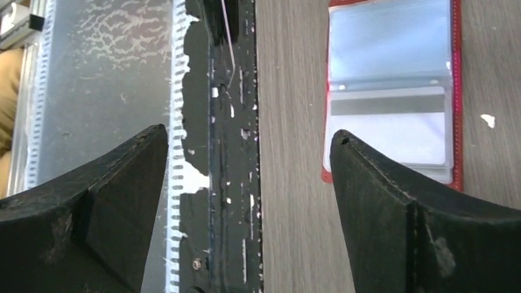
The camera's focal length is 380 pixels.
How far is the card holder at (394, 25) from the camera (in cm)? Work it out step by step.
Physical size ≈ 9.7 cm
Edges: (327, 83), (460, 83)
Apparent size = 460 - 327 = 133 px
Distance from the camera = focal length * physical size / apparent size = 380 * 9.7 / 133 = 27.7 cm
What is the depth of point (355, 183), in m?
0.11
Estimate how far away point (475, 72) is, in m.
0.26
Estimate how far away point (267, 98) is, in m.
0.36
